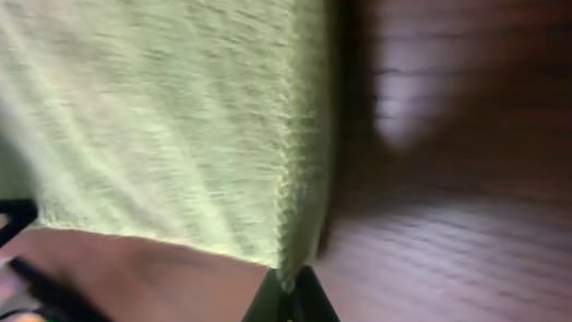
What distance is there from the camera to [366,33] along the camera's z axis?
0.070 meters

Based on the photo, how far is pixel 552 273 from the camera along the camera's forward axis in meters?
0.074

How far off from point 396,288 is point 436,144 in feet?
0.163

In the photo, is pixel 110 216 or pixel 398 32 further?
pixel 110 216

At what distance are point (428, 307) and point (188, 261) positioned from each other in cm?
12.2

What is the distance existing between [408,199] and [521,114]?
31 mm

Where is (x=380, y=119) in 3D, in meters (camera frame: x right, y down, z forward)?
(0.021, -0.009, 0.078)

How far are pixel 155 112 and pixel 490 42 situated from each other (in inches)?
4.14

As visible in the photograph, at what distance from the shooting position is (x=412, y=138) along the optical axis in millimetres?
76

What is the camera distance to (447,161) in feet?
0.242

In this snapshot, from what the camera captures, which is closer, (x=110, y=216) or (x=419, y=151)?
(x=419, y=151)

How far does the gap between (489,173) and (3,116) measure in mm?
259

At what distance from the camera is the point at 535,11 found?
54 mm

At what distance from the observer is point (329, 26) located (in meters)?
0.074

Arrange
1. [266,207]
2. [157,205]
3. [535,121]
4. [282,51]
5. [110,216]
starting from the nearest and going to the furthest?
[535,121], [282,51], [266,207], [157,205], [110,216]

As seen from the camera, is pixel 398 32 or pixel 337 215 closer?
pixel 398 32

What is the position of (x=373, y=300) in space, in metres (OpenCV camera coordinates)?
(0.028, 0.044, 0.110)

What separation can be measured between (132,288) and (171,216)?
124 millimetres

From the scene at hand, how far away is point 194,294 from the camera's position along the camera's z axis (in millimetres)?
194

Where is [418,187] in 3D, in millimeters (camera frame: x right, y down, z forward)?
(30, 6, 81)

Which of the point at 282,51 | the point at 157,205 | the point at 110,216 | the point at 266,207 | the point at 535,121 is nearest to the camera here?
the point at 535,121

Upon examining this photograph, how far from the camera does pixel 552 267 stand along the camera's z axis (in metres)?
0.073

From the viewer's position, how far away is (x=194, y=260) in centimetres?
17.5
